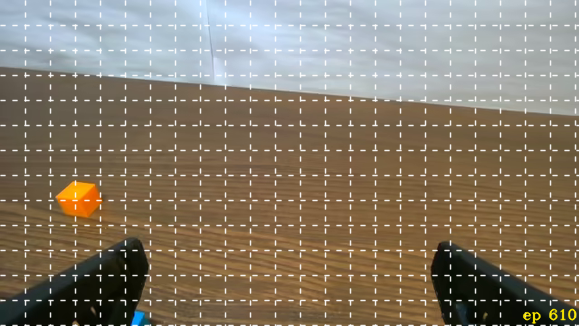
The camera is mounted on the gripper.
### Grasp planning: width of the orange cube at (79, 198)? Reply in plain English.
1.7 in wide.

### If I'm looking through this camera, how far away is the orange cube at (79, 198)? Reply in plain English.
I'd estimate 12.0 in.

